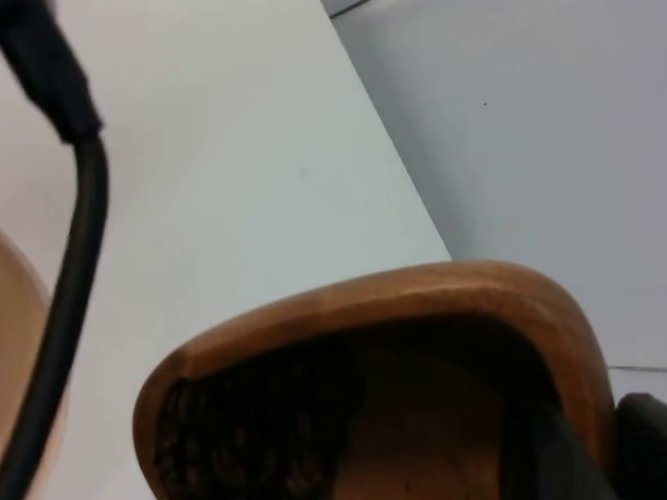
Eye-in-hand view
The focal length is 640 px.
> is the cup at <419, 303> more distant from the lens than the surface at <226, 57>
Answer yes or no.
No.
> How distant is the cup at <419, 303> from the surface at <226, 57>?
The vector from the surface at <226, 57> to the cup at <419, 303> has a length of 37.4 centimetres.
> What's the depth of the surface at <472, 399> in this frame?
From the lens, the surface at <472, 399> is about 12.9 centimetres away.
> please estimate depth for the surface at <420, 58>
The surface at <420, 58> is at a depth of 52.7 centimetres.
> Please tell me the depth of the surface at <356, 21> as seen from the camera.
The estimated depth of the surface at <356, 21> from the camera is 54.0 centimetres.
